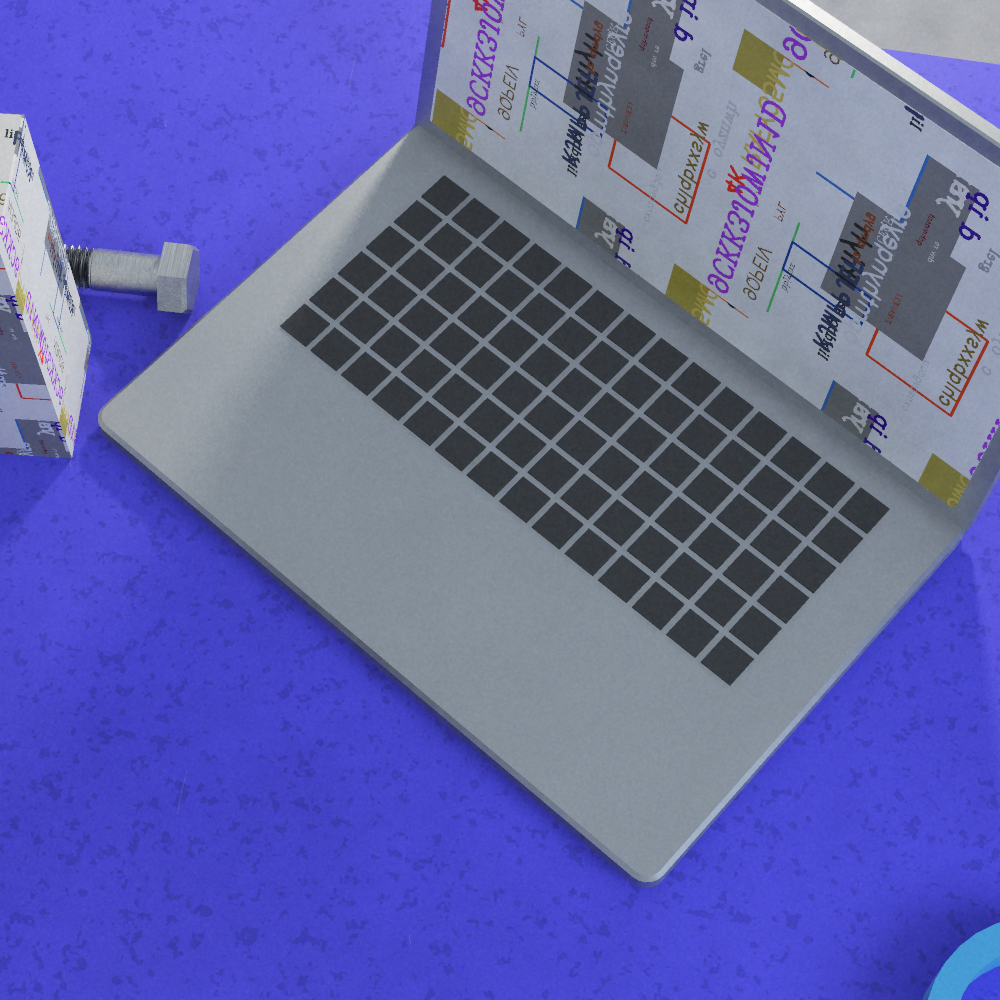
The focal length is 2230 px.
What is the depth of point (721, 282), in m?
0.983
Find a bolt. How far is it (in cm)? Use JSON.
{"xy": [141, 273], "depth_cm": 101.4}
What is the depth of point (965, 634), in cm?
96.5
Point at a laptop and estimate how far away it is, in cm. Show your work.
Pixel: (613, 392)
Edges: (368, 659), (882, 51)
Size in the image = √((882 − 368)² + (659 − 51)²) = 796 px
Actual size ≈ 32.7 cm
Distance from the camera = focal length × actual size / size in the image = 2230 × 32.7 / 796 = 91.6 cm
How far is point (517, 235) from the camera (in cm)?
103.8
